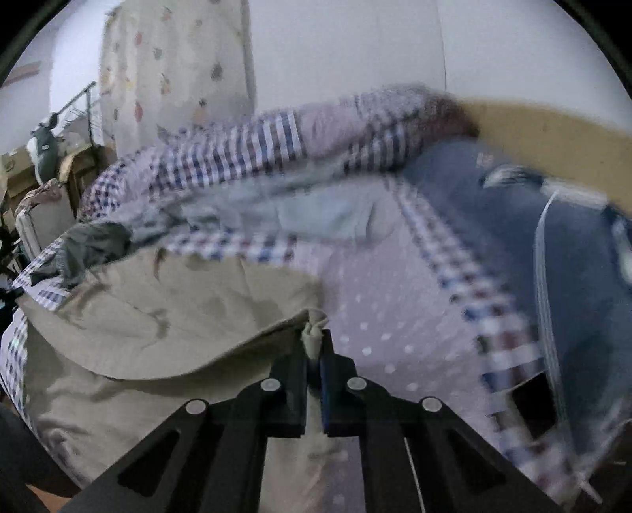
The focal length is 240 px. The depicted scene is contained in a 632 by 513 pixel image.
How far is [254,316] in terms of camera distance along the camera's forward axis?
1.004 ft

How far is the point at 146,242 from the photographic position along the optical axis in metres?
0.500

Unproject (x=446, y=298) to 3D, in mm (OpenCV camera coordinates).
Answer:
(197, 38, 317)

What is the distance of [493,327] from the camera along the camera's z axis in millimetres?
243

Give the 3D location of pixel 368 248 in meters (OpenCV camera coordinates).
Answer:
(0.107, -0.047, 0.452)

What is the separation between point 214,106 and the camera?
41.66 inches

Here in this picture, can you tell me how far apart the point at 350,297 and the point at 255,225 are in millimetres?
279

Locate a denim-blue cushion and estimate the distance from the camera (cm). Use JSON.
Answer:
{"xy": [514, 237], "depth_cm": 27.1}

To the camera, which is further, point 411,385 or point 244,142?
point 244,142

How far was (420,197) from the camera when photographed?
25.78 inches

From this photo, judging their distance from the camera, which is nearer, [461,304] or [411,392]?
[411,392]

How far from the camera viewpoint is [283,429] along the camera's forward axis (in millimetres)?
65

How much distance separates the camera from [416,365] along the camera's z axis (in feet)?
0.760

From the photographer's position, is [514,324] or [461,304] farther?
[461,304]

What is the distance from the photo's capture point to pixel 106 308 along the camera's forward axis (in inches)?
11.84

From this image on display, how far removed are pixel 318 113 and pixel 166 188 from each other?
26.75 inches

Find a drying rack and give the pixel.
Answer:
[75, 103]

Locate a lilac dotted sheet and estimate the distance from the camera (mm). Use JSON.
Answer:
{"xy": [387, 316], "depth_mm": 305}

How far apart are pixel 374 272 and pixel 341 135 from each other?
1.922ft

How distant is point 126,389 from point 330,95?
138.8 cm
